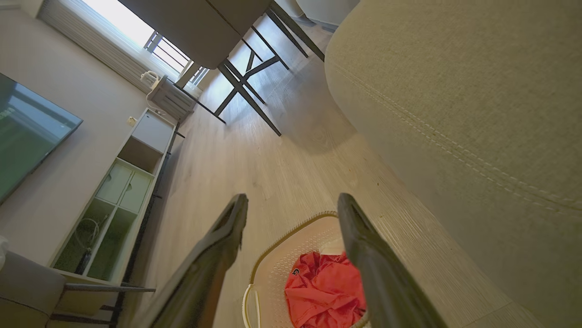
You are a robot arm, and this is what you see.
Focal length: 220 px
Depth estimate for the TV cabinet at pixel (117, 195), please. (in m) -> approximately 1.587 metres
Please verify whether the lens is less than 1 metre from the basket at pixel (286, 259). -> yes
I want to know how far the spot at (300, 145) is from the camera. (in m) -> approximately 0.967 metres
